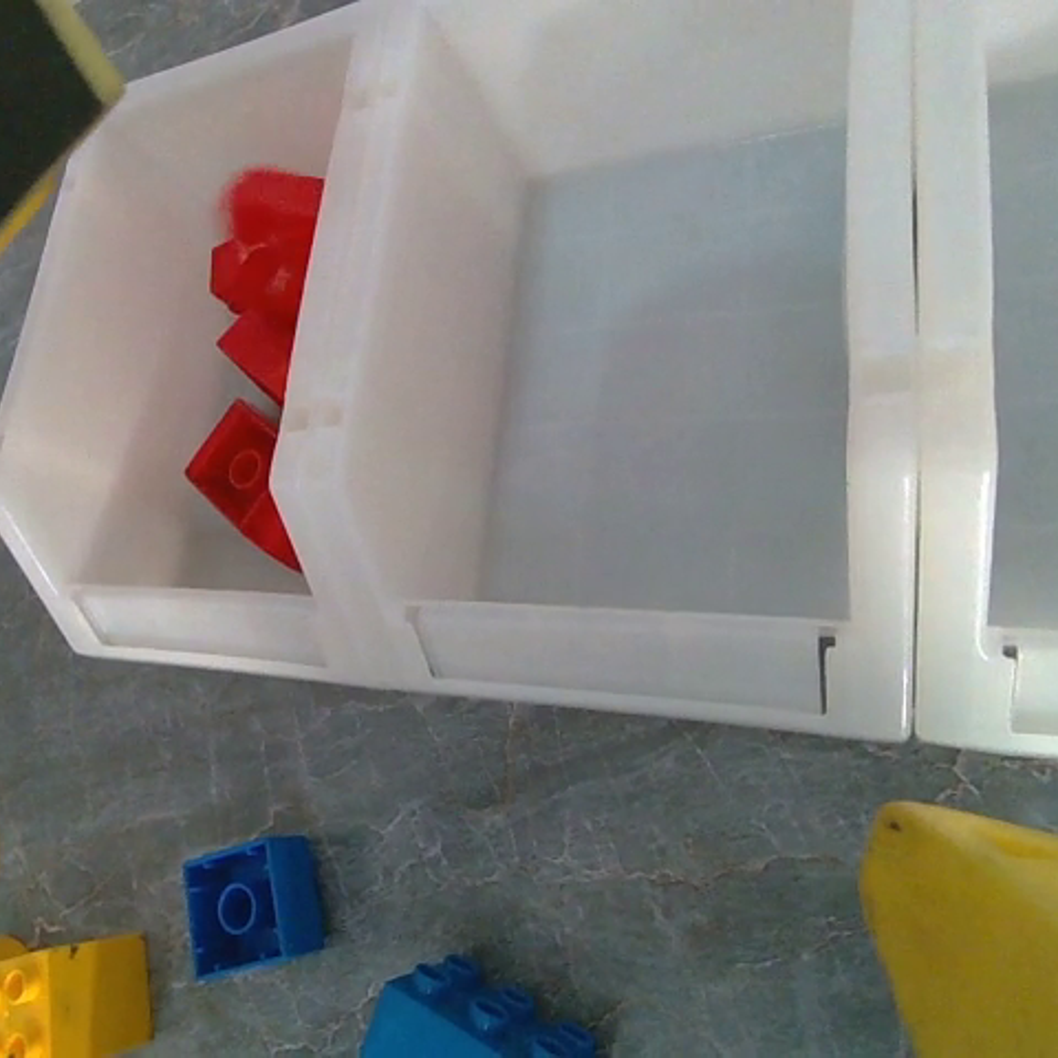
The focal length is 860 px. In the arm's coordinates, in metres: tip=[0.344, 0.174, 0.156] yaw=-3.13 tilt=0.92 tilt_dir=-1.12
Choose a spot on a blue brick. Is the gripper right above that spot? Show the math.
Blue brick: at (254, 904)
Spot straight below the gripper: (711, 840)
Offset right in the picture ≈ -0.118 m
Offset up in the picture ≈ -0.017 m
Picture right, in the arm's axes = (cos(yaw), sin(yaw)) = (cos(-3.13), sin(-3.13)) = (-1.000, -0.012)
Picture up, in the arm's axes = (-sin(yaw), cos(yaw)) = (0.012, -1.000)
Move = offset right · picture right + offset up · picture up = -0.118 · (-1.000, -0.012) + (-0.017) · (0.012, -1.000) = (0.118, 0.018) m
New position = tip + move = (0.344, 0.174) + (0.118, 0.018) = (0.462, 0.192) m
Length of the move = √(0.118² + 0.018²) = 0.119 m
Lined up (within 0.02 m)? 0.119 ≥ 0.02, so no
